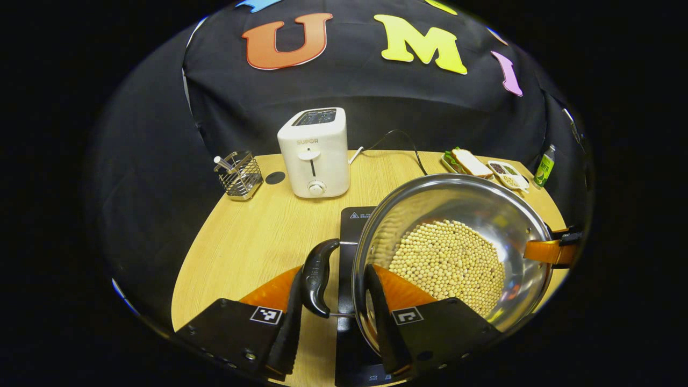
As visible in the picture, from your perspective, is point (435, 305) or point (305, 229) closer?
point (435, 305)

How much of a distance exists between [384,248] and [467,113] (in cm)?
65.1

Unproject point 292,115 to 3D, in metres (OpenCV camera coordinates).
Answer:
(-0.157, -0.286, 0.467)

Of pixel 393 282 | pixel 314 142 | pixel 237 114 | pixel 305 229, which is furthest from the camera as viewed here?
pixel 237 114

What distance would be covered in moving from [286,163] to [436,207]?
0.249 metres

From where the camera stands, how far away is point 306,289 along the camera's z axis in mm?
106

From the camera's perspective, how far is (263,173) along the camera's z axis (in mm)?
425

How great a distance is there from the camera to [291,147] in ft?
0.836

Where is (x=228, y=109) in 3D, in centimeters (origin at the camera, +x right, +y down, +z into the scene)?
(-38.9, -33.6, 41.4)

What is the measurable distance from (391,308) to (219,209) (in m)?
0.401

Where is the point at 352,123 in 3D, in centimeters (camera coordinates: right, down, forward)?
(3.0, -26.2, 49.8)

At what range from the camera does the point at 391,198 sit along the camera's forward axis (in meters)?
0.169

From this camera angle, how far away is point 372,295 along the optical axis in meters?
0.093

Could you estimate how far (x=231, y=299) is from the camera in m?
0.172

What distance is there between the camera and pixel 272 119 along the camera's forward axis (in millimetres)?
467

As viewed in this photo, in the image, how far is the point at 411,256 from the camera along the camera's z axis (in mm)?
176

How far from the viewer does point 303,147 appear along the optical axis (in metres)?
0.255

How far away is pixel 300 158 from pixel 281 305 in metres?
0.234

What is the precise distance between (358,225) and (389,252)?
6.6 cm

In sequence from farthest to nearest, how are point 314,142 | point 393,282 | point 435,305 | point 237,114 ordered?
point 237,114 > point 314,142 > point 393,282 > point 435,305

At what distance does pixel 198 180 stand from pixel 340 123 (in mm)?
569

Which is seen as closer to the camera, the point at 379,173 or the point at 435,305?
the point at 435,305

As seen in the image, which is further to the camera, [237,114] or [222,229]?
[237,114]
